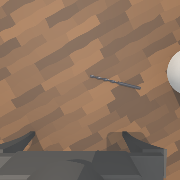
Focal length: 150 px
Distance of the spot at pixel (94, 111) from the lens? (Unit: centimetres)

Approx. 16.2 cm.

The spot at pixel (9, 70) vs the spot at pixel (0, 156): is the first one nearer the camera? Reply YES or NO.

NO.

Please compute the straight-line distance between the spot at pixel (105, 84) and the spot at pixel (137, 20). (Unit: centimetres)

Approx. 7.5 cm.

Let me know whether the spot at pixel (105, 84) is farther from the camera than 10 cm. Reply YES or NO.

YES.

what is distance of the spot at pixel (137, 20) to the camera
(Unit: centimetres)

Approx. 15.5 cm.

